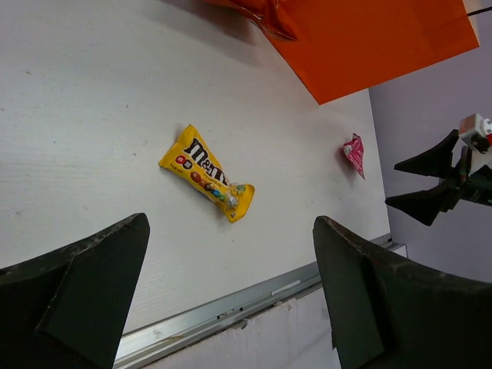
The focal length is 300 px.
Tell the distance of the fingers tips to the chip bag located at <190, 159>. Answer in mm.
229 mm.
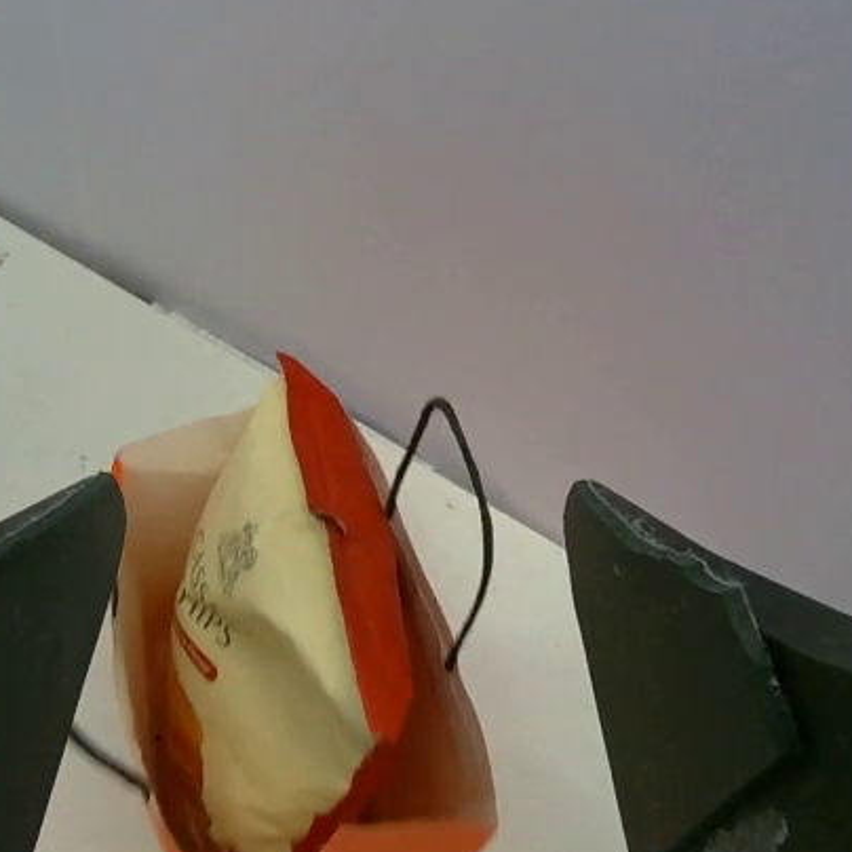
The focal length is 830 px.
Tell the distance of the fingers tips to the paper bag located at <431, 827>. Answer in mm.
191 mm.
